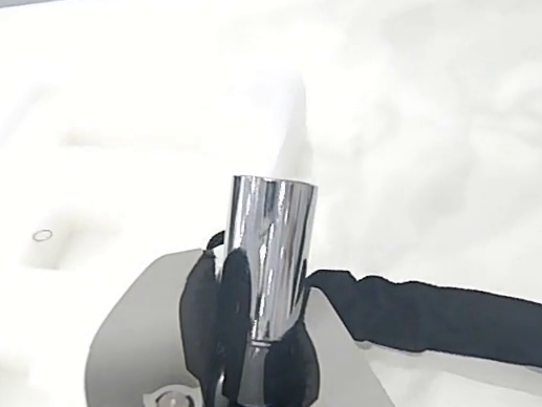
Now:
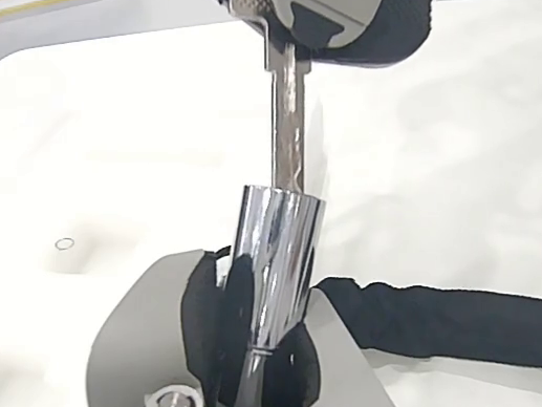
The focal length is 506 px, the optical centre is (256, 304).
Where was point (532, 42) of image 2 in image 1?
[520, 16]
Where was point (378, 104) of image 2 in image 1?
[362, 80]
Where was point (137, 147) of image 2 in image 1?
[112, 126]
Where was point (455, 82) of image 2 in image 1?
[441, 58]
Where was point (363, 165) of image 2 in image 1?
[344, 147]
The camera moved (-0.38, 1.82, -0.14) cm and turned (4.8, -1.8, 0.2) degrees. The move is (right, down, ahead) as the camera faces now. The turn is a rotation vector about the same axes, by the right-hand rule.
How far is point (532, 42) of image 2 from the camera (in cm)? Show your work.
In image 1: (520, 16)
Lens distortion: too large to triangulate
Depth by eye ≈ 41.1 cm
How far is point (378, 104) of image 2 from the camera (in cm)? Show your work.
In image 1: (362, 80)
Lens distortion: small
Corrected for the turn = (362, 80) rotated by (-4.8, 1.8, -0.2) degrees = (374, 127)
Disparity in y = 127 - 104 = 23 px
Pixels from centre = 127 - 304 = -177 px
Depth = (focal length × move down - pixels from centre × move ahead) / disparity = (506 × 1.82 - (-177) × (-0.14)) / 23 = (920.92 - 24.78) / 23 = 896.14 / 23 = 39.0 cm
